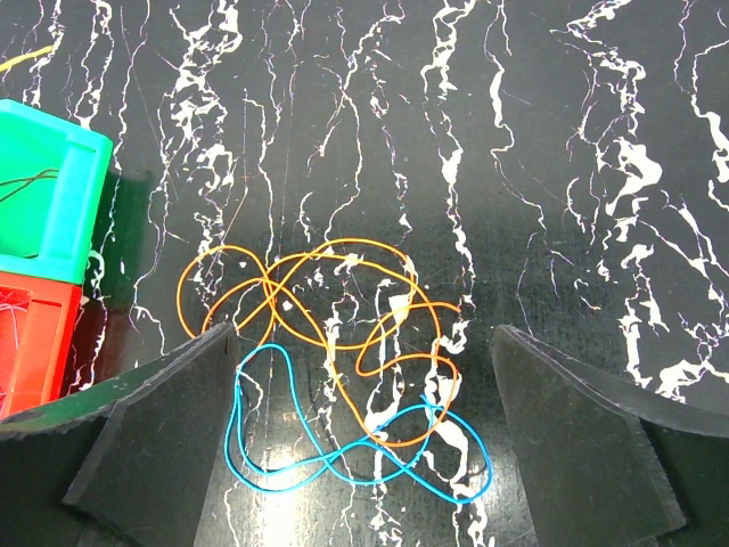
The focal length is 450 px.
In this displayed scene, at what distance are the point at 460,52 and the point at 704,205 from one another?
205 millimetres

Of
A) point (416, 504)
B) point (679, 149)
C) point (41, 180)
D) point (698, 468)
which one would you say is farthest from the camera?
point (41, 180)

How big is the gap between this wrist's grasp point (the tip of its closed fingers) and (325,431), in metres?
0.165

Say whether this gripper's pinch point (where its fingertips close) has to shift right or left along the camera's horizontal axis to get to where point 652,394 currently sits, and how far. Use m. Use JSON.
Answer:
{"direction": "right", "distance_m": 0.058}

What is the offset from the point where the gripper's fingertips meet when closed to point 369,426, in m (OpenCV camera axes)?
(0.002, 0.076, 0.137)

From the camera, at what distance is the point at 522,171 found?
31.4 centimetres

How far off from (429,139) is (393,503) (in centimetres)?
25.1

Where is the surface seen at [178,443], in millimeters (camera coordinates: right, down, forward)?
(-44, 38, 102)

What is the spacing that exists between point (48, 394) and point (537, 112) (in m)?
0.393

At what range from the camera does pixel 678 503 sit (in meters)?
0.061

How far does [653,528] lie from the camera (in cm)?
6.8

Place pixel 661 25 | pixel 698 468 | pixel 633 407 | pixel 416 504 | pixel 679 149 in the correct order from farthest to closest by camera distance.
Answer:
1. pixel 661 25
2. pixel 679 149
3. pixel 416 504
4. pixel 633 407
5. pixel 698 468

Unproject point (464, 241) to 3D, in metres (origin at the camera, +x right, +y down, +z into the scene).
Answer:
(0.066, -0.026, 0.308)

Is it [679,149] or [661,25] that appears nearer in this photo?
[679,149]

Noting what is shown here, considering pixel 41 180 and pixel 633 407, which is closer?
pixel 633 407

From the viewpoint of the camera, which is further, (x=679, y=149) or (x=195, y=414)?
(x=679, y=149)

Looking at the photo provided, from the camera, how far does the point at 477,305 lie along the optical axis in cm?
29.5

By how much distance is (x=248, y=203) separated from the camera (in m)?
0.345

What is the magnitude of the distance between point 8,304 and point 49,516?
1.227 feet

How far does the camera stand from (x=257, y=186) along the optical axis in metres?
0.348

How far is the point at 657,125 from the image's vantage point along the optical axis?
306 millimetres

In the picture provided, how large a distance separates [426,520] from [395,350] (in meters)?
0.104

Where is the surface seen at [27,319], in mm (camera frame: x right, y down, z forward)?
(-230, 28, 298)

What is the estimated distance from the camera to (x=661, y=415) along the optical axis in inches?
2.89

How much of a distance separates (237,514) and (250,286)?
152 mm

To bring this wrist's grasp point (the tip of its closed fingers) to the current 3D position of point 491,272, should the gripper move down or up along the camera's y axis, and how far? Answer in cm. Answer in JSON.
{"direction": "up", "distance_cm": 2.3}

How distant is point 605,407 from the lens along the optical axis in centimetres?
7.9
